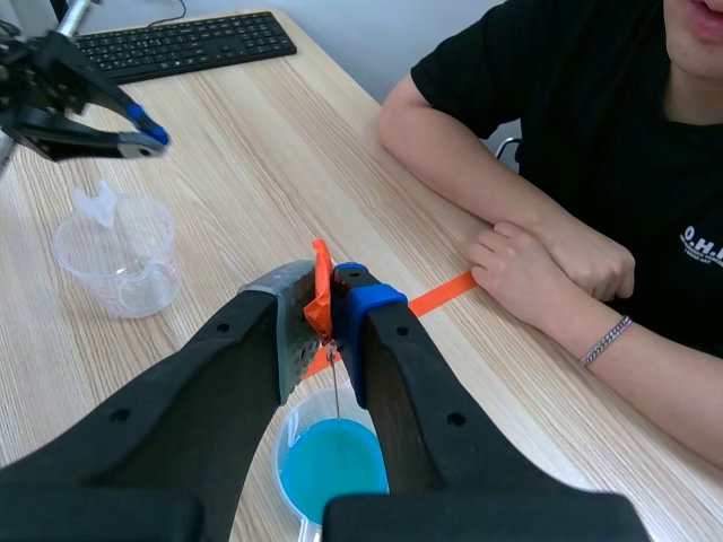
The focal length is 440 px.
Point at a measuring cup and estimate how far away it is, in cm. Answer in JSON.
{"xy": [114, 243], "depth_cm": 42.1}
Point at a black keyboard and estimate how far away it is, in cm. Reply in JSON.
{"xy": [133, 55], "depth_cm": 64.3}
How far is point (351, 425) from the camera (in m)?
0.355
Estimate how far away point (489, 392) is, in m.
0.421
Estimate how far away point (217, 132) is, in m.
0.590
